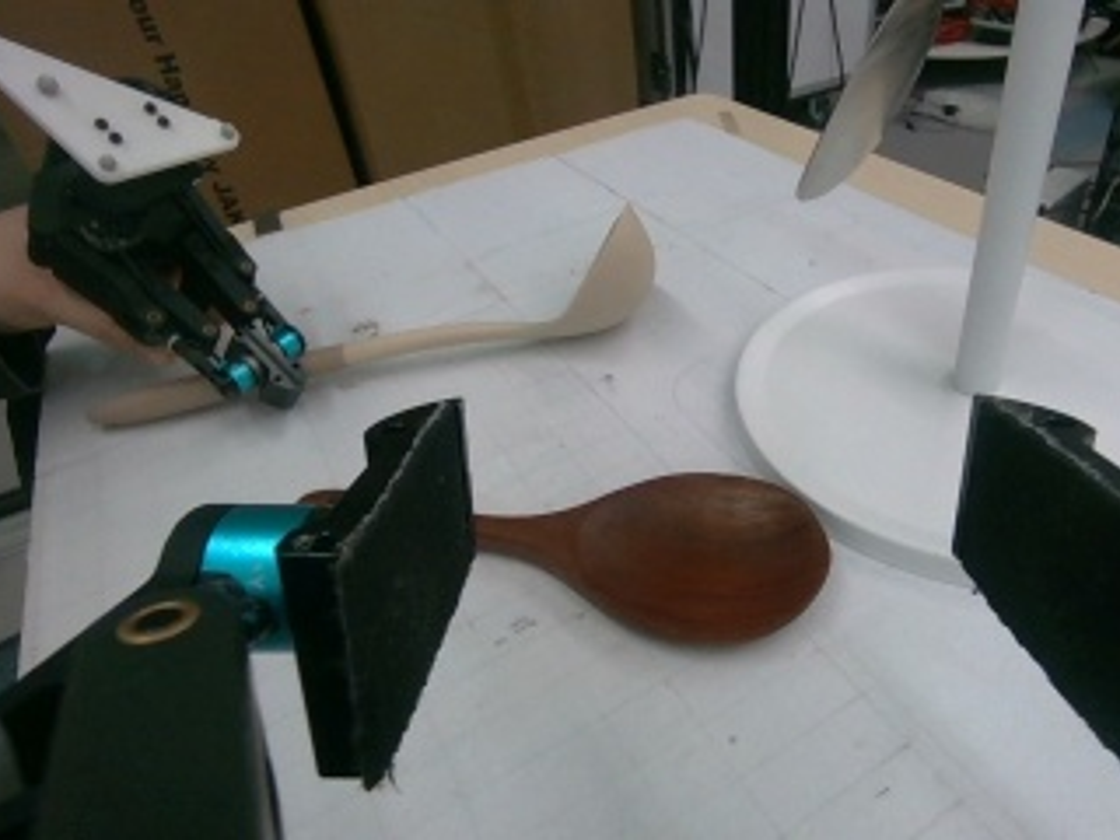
1. The wooden spoon at x=694, y=551, length end to end in millimetres? Answer in a sentence.
I'd guess 114 mm.
2. Range to the wooden spoon at x=694, y=551 in millimetres? Tell me briefly.
276 mm, roughly.
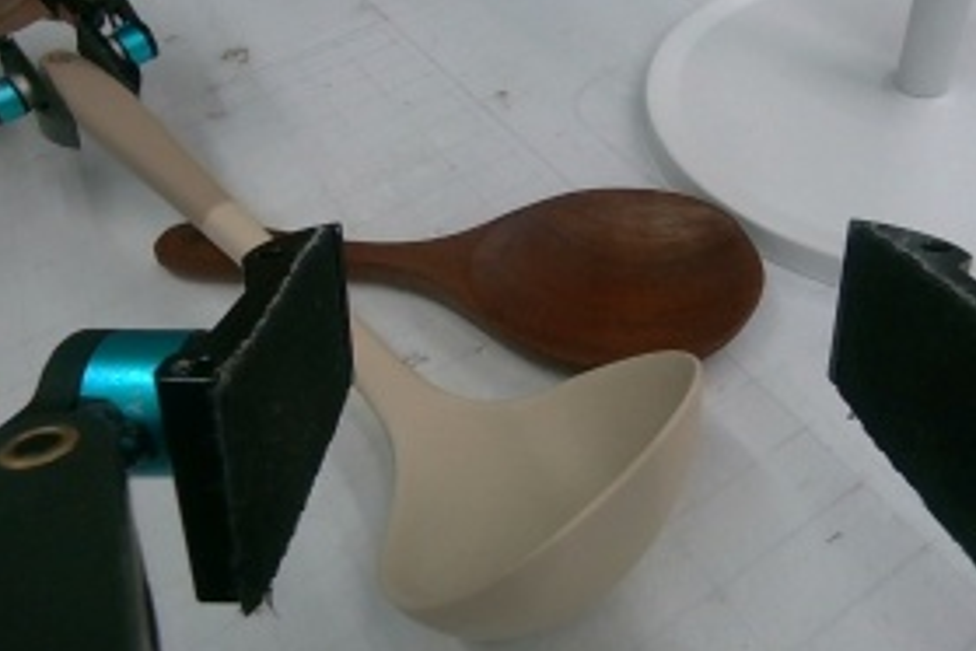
3. Range to the wooden spoon at x=610, y=274 in millimetres? Tell me briefly.
242 mm, roughly.
